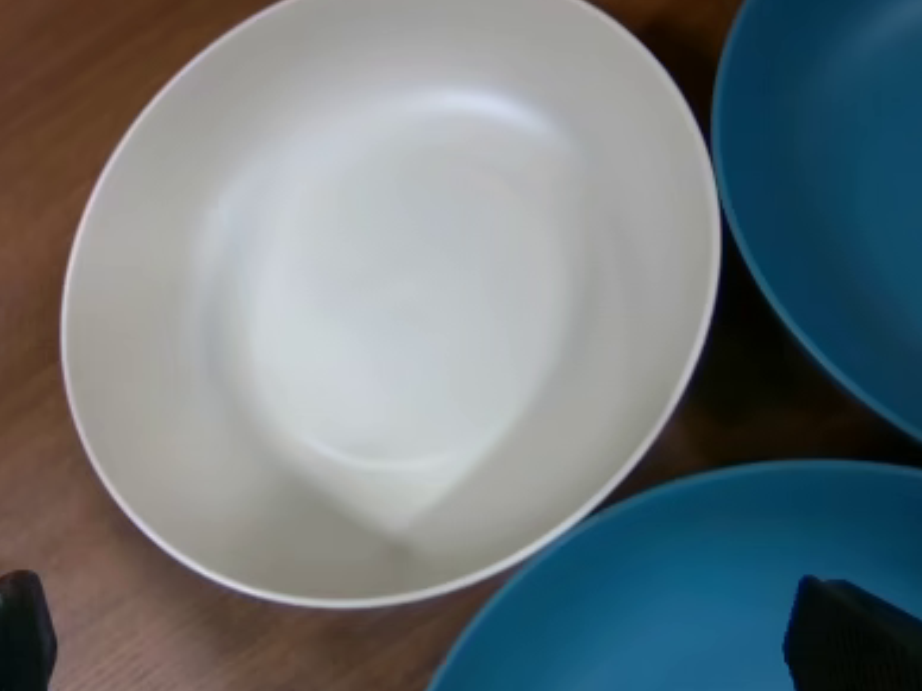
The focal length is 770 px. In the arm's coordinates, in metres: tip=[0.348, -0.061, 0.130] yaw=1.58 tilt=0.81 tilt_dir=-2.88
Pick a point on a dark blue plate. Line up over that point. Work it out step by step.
Dark blue plate: at (619, 661)
Spot straight below the gripper: (544, 612)
Offset right in the picture ≈ 0.016 m
Offset up in the picture ≈ -0.013 m
Picture right, in the arm's axes = (cos(yaw), sin(yaw)) = (cos(1.58), sin(1.58)) = (-0.009, 1.000)
Picture up, in the arm's axes = (-sin(yaw), cos(yaw)) = (-1.000, -0.009)
Move = offset right × picture right + offset up × picture up = 0.016 × (-0.009, 1.000) + (-0.013) × (-1.000, -0.009) = (0.013, 0.016) m
Target = tip + move = (0.348, -0.061) + (0.013, 0.016) = (0.361, -0.045) m
Distance to move = √(0.013² + 0.016²) = 0.021 m
Lined up already (within 0.02 m)? 0.021 ≥ 0.02, so no
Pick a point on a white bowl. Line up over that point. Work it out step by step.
White bowl: at (395, 264)
Spot straight below the gripper: (544, 612)
Offset right in the picture ≈ -0.054 m
Offset up in the picture ≈ 0.116 m
Picture right, in the arm's axes = (cos(yaw), sin(yaw)) = (cos(1.58), sin(1.58)) = (-0.009, 1.000)
Picture up, in the arm's axes = (-sin(yaw), cos(yaw)) = (-1.000, -0.009)
Move = offset right × picture right + offset up × picture up = -0.054 × (-0.009, 1.000) + 0.116 × (-1.000, -0.009) = (-0.116, -0.055) m
Target = tip + move = (0.348, -0.061) + (-0.116, -0.055) = (0.232, -0.116) m
Distance to move = √((-0.116)² + (-0.055)²) = 0.128 m
Lined up already (within 0.02 m)? 0.128 ≥ 0.02, so no
